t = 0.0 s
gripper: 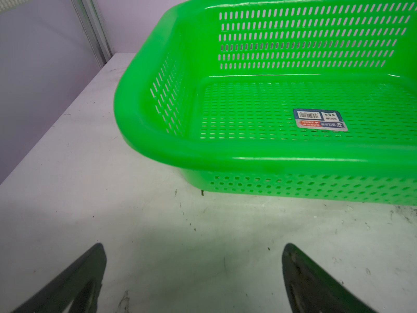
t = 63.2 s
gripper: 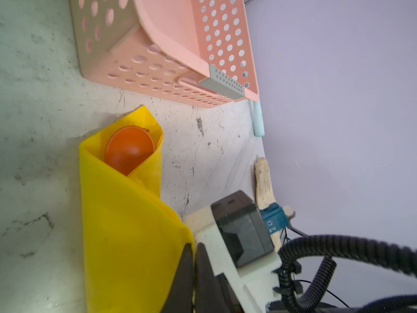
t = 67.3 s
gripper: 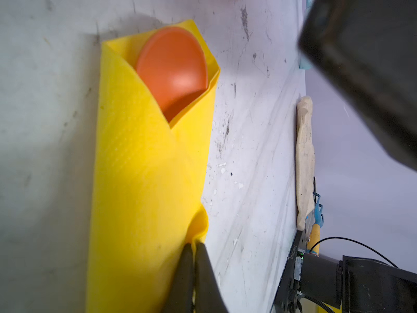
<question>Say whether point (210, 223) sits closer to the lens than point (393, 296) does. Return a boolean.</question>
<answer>true</answer>
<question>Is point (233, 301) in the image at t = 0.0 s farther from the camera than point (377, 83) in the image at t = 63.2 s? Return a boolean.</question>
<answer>false</answer>
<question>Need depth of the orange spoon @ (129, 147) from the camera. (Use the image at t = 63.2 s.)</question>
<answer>14.4 cm</answer>
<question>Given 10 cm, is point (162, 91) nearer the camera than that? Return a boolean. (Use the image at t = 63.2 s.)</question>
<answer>false</answer>
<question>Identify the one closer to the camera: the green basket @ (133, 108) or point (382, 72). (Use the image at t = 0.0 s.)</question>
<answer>the green basket @ (133, 108)</answer>
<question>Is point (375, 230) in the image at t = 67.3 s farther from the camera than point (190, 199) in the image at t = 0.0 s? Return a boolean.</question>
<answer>true</answer>
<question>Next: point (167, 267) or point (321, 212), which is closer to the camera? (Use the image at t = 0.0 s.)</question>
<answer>point (167, 267)</answer>
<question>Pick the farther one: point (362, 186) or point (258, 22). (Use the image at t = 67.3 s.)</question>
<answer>point (362, 186)</answer>
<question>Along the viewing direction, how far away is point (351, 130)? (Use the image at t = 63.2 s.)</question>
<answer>51.8 cm</answer>
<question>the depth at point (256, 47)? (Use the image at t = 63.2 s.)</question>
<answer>59.7 cm</answer>
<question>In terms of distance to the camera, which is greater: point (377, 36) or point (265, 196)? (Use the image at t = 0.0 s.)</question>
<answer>point (377, 36)</answer>
